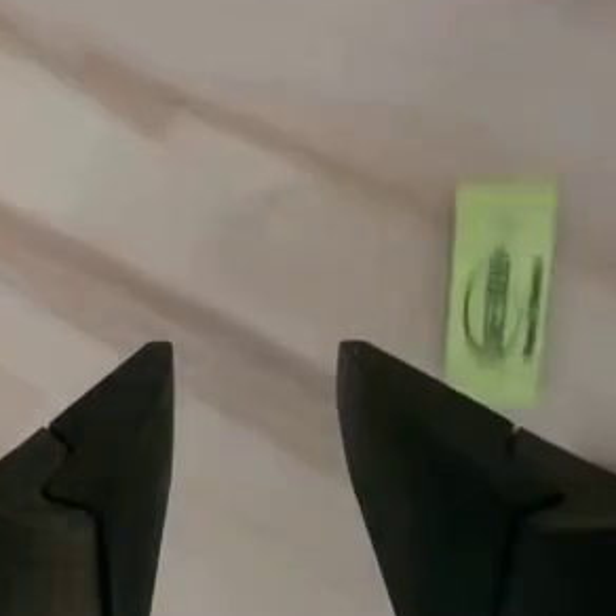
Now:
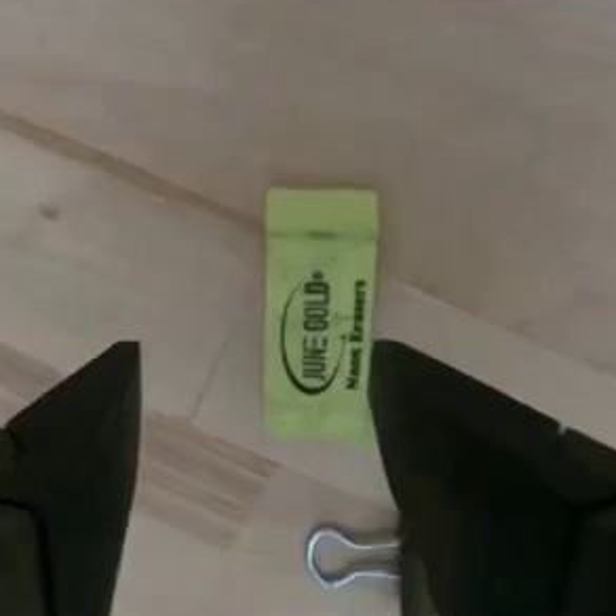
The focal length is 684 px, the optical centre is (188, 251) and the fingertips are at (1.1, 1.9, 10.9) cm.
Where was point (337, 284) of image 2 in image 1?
[518, 258]
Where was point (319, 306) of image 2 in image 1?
[501, 277]
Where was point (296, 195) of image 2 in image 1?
[484, 188]
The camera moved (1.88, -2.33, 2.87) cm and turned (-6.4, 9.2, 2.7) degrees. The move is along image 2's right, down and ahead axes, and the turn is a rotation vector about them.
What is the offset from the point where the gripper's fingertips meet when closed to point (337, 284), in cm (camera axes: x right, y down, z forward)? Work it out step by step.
In image 1: (518, 258)
Lens distortion: small
Corrected for the turn = (518, 258) rotated by (6.4, -9.2, -2.7) degrees = (391, 171)
Parallax in y = 171 - 284 = -113 px
Pixels from centre = 171 - 251 = -80 px
Depth = (focal length * move down - pixels from centre * move ahead) / parallax = (684 * (-2.33) - (-80) * 2.87) / (-113) = (-1593.72 - (-229.6)) / (-113) = -1364.12 / (-113) = 12.1 cm
Right of the camera = (x - centre x) * depth / focal length = (337 - 188) * 12.1 / 684 = 2.6 cm
Down from the camera = (y - centre y) * depth / focal length = (284 - 251) * 12.1 / 684 = 0.6 cm
From the fingertips = (right, down, depth) - fingertips = (2.6, 0.6, 12.1) - (1.1, 1.9, 10.9) = (1.5, -1.3, 1.2) cm
Would the fingertips close on that exact spot? maybe
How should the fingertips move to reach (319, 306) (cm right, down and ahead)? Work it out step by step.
In image 1: (501, 277)
Lens distortion: small
Corrected for the turn = (501, 277) rotated by (6.4, -9.2, -2.7) degrees = (376, 190)
Parallax in y = 190 - 306 = -116 px
Pixels from centre = 190 - 251 = -61 px
Depth = (focal length * move down - pixels from centre * move ahead) / parallax = (684 * (-2.33) - (-61) * 2.87) / (-116) = (-1593.72 - (-175.07)) / (-116) = -1418.65 / (-116) = 12.2 cm
Right of the camera = (x - centre x) * depth / focal length = (319 - 188) * 12.2 / 684 = 2.3 cm
Down from the camera = (y - centre y) * depth / focal length = (306 - 251) * 12.2 / 684 = 1.0 cm
From the fingertips = (right, down, depth) - fingertips = (2.3, 1.0, 12.2) - (1.1, 1.9, 10.9) = (1.2, -0.9, 1.3) cm
Would the fingertips close on that exact spot? no
